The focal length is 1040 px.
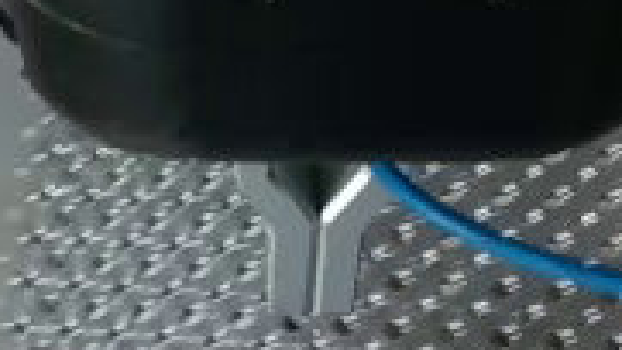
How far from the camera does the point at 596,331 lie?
1.298 feet

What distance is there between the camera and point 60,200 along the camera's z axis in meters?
0.436

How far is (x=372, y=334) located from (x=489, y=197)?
0.074 metres

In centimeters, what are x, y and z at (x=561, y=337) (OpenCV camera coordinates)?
(9.3, 6.1, 39.8)

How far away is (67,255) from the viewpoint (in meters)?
0.424

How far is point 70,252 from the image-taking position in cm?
42.4

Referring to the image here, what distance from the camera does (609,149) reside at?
43.1cm

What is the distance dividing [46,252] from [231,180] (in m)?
0.083

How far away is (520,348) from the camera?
0.395 metres

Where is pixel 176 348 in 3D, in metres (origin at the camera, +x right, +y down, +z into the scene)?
(-0.052, 0.068, 0.402)

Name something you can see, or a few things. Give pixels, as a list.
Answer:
- blue cable (606,283)

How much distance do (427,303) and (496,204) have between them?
0.050 meters

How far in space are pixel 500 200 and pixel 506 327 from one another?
0.174 ft

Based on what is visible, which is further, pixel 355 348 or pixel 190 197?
pixel 190 197

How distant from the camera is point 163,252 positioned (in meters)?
0.422

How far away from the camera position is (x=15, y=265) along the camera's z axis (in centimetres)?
42.3
